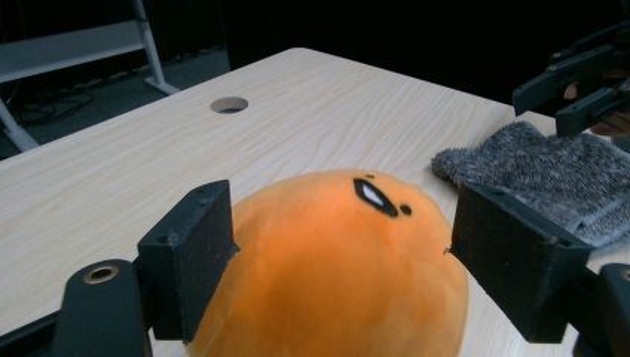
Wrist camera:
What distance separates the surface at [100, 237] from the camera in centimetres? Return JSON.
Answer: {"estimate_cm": 26}
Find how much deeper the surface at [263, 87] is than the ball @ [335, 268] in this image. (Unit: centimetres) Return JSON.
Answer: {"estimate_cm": 39}
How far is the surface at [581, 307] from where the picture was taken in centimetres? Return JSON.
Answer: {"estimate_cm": 6}
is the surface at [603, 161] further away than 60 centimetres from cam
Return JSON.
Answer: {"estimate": false}
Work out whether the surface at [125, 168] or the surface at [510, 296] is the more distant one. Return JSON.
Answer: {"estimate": "surface at [125, 168]"}
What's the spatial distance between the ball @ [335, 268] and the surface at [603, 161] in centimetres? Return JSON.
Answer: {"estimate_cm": 27}
